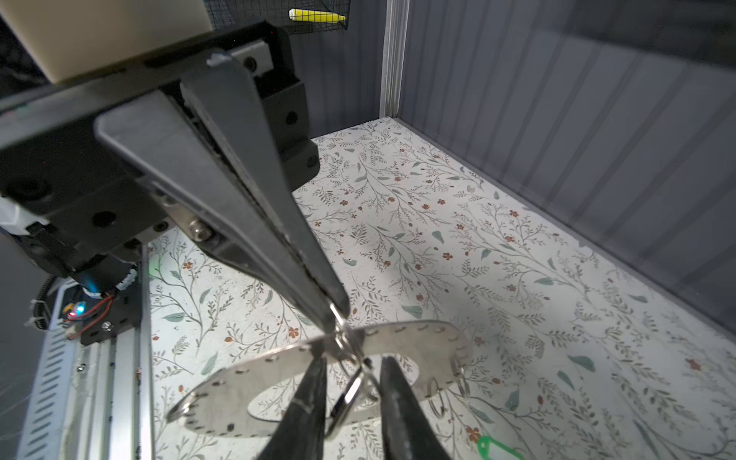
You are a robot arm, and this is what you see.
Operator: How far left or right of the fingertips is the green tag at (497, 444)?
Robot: 16.1 cm right.
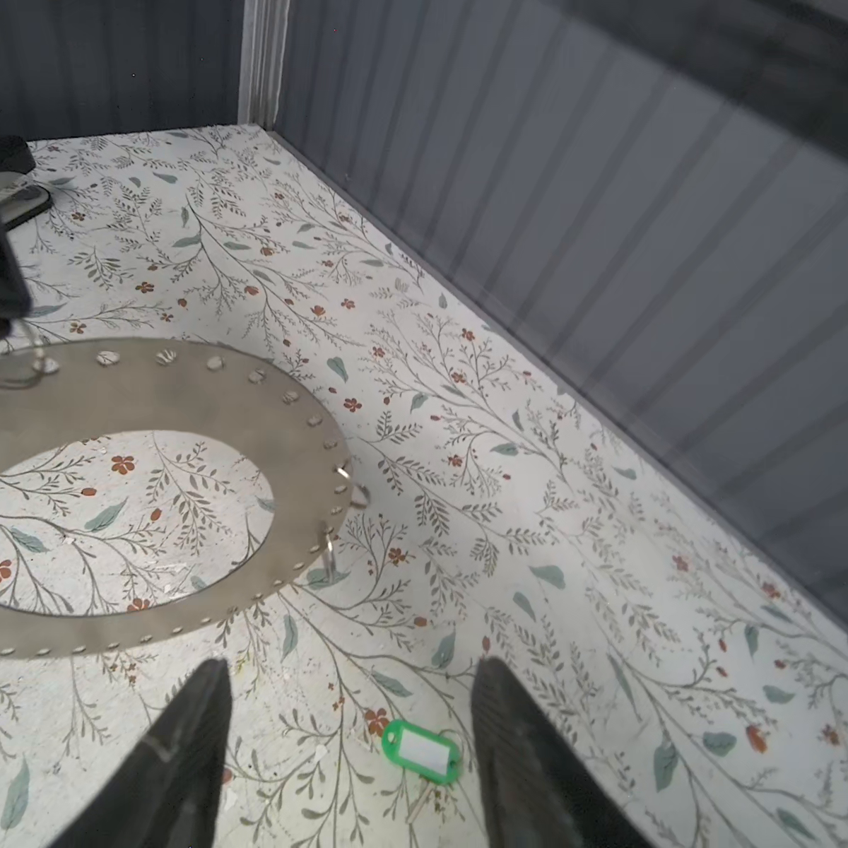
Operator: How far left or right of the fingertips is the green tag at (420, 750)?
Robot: 4.2 cm right.
